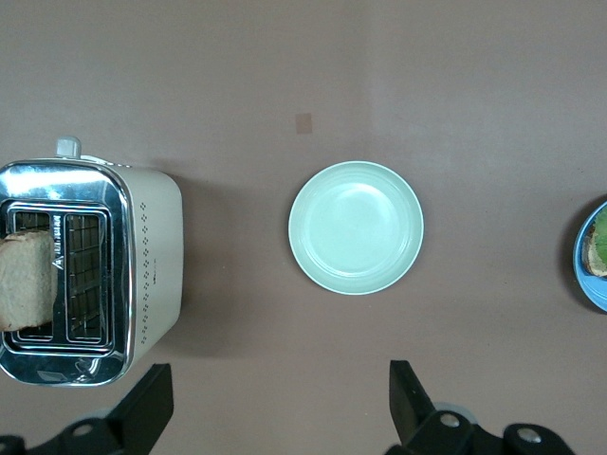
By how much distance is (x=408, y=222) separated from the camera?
0.549 metres

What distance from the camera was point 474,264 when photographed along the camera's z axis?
0.571m

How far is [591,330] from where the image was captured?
22.98 inches

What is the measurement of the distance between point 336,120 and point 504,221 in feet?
0.987

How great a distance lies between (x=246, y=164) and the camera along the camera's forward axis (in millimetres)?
553

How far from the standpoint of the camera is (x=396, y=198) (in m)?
0.546

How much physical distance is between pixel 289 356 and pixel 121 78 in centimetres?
49.5

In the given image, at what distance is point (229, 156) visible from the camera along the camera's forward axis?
0.552 meters

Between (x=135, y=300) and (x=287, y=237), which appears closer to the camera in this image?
(x=135, y=300)

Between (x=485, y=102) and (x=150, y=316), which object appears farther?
(x=485, y=102)

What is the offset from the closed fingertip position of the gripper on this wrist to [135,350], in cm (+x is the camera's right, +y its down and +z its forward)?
(-18.3, 7.2, 24.8)

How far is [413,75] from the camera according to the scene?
54.0 cm

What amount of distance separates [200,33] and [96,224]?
1.039 ft

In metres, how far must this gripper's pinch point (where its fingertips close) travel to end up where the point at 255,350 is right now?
0.445

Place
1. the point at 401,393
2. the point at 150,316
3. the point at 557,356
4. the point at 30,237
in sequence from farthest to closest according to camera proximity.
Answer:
the point at 557,356, the point at 150,316, the point at 30,237, the point at 401,393

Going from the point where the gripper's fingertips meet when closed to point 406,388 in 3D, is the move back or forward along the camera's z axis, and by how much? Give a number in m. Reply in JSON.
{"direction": "back", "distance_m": 0.039}

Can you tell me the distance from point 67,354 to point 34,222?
0.148 metres

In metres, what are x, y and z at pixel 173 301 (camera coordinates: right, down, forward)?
(-0.188, 0.099, 0.516)

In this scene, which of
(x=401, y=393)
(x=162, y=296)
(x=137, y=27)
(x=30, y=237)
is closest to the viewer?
(x=401, y=393)

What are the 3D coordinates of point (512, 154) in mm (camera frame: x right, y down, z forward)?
(313, -116, 553)

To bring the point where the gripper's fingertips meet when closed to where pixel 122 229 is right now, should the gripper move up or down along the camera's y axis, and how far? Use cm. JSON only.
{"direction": "up", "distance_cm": 6.4}

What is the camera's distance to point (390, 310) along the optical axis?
1.899 ft

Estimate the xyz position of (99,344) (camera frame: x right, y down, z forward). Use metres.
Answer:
(-0.226, 0.123, 0.398)

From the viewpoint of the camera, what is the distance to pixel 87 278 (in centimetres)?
40.3

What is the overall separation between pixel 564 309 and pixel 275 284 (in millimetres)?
461

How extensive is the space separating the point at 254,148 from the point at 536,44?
44.3cm
